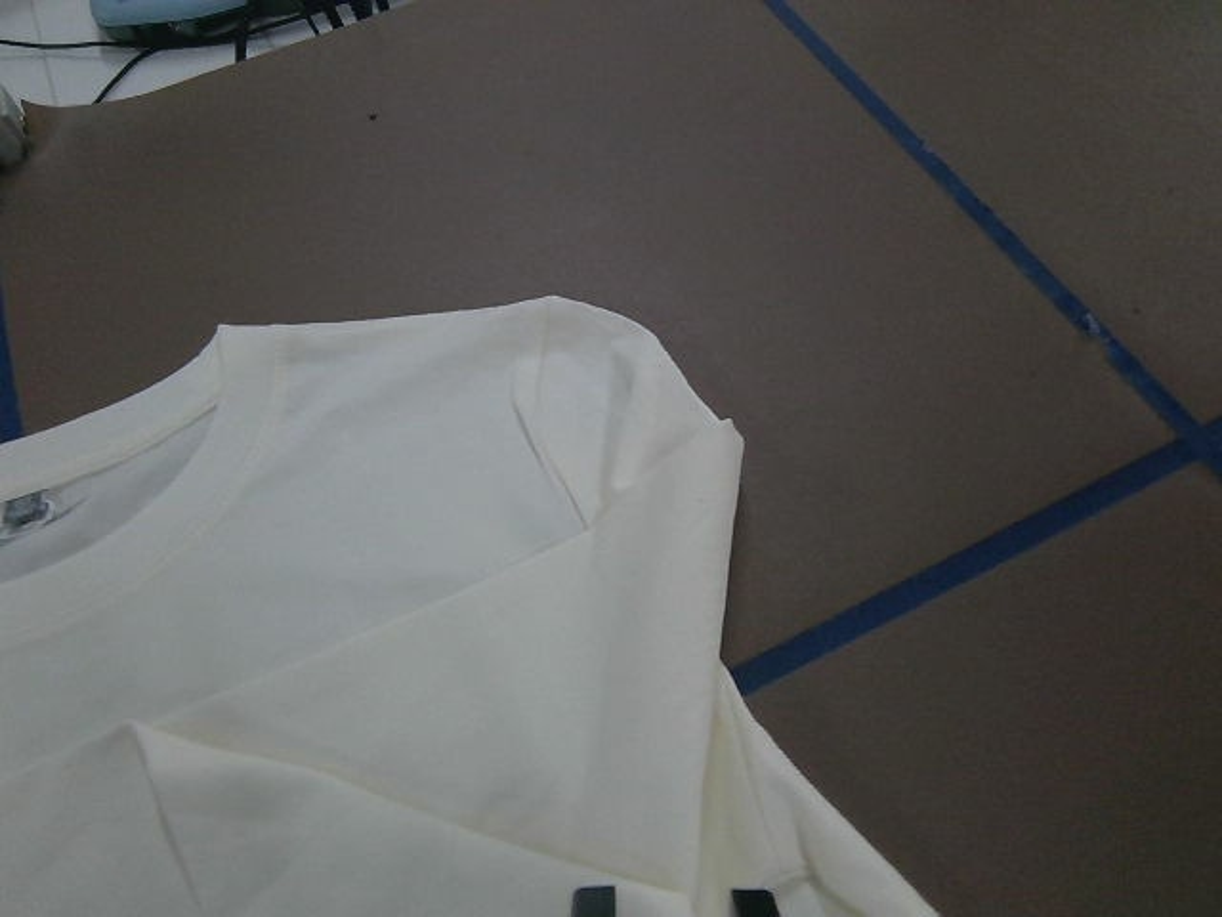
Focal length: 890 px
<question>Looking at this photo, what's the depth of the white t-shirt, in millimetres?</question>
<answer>I'd say 301 mm.</answer>
